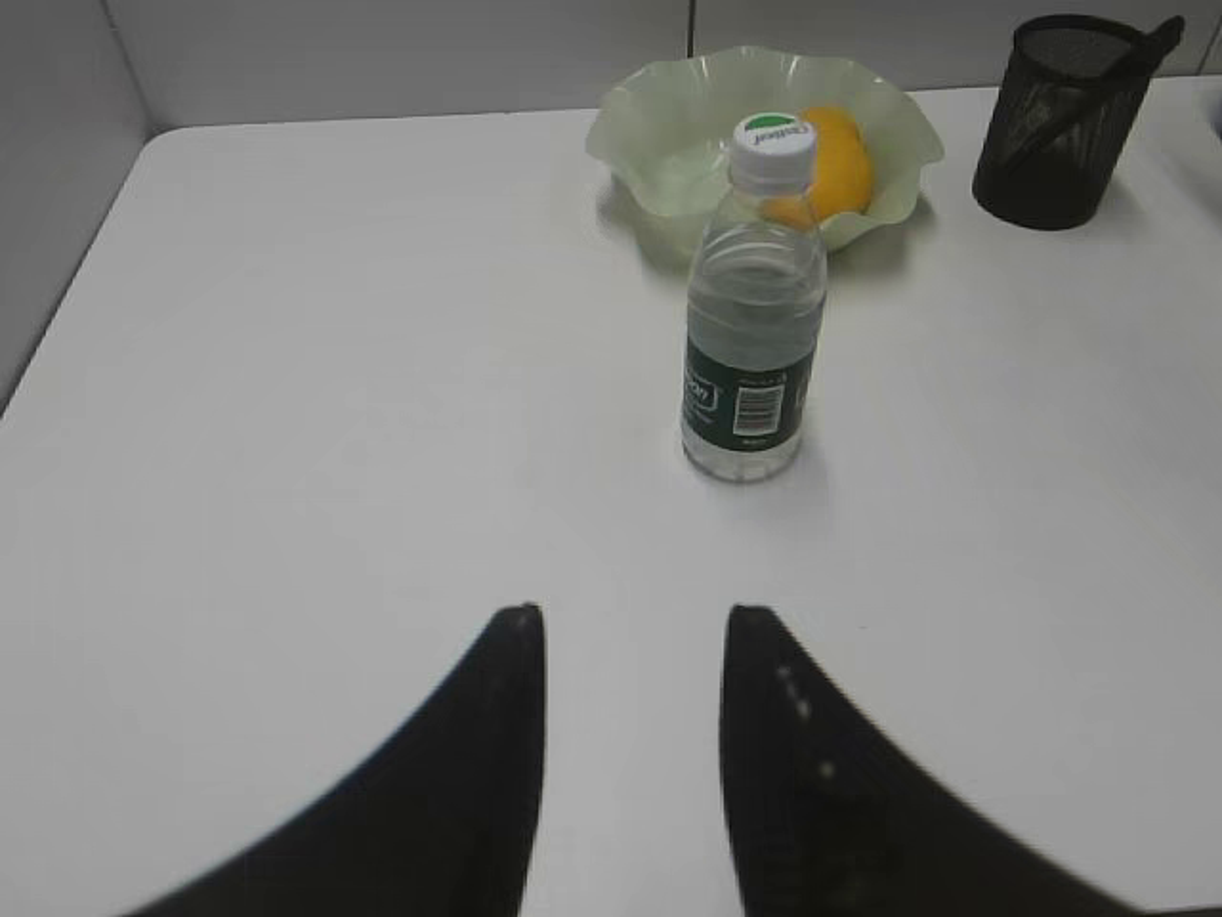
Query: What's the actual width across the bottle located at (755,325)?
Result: That'd be about 5.5 centimetres.
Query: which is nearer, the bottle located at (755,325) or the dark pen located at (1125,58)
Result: The bottle is closer to the camera.
